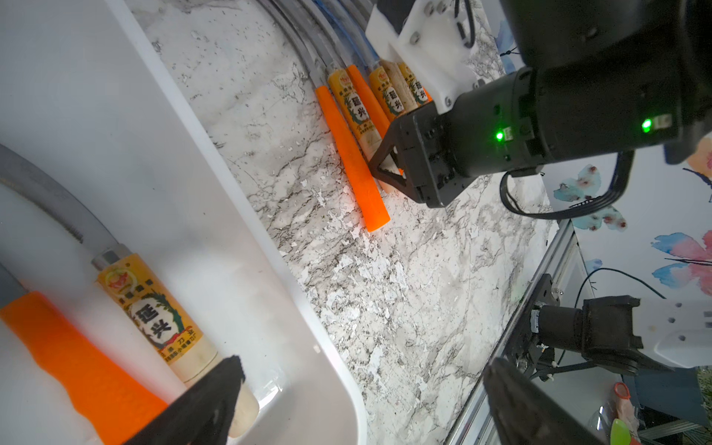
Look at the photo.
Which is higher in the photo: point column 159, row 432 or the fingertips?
the fingertips
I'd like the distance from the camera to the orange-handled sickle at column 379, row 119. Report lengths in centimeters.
27.7
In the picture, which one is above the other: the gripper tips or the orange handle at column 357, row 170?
the orange handle at column 357, row 170
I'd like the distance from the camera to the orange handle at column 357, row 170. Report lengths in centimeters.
25.5
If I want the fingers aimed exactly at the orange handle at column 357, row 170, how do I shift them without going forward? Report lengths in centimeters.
left 0.1 / up 2.0
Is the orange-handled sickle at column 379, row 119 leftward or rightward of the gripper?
right
